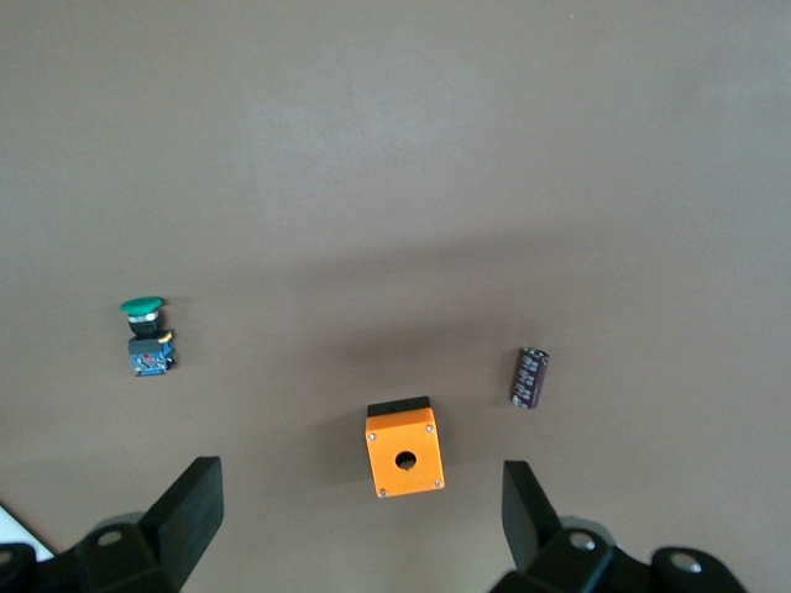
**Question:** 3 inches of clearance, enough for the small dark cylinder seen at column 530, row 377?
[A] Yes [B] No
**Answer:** [A] Yes

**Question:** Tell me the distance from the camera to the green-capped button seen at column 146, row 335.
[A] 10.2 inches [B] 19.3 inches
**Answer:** [B] 19.3 inches

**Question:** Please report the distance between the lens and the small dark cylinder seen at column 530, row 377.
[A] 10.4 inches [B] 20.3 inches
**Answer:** [B] 20.3 inches

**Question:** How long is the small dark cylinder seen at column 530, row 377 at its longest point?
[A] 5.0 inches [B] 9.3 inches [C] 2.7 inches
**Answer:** [C] 2.7 inches

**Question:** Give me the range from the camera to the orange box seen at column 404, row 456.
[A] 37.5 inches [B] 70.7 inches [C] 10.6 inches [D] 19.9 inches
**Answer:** [D] 19.9 inches

